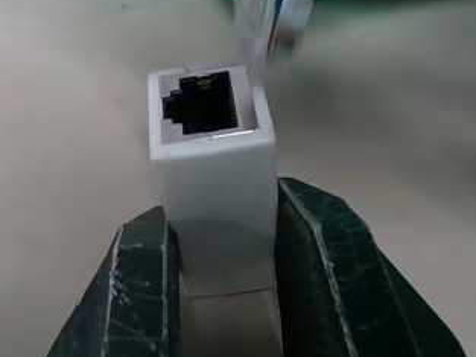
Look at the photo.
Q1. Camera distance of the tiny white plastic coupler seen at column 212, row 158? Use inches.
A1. 3

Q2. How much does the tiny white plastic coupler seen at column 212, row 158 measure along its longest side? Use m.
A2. 0.04

